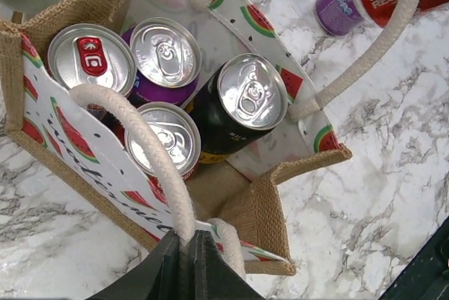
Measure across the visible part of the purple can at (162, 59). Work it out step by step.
Physical span ≈ 6.1 cm
Endpoints: (158, 18), (167, 102)
Span in the image = √((167 - 158)² + (102 - 18)²) = 84 px
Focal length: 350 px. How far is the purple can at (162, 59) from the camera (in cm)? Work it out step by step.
Depth = focal length · physical span / span in the image = 350 · 6.1 / 84 = 25.4 cm
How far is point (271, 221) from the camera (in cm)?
23.1
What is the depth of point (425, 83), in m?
0.565
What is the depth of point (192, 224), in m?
0.134
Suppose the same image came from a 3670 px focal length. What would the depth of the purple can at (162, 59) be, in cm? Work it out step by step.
Depth = focal length · physical span / span in the image = 3670 · 6.1 / 84 = 266.5 cm
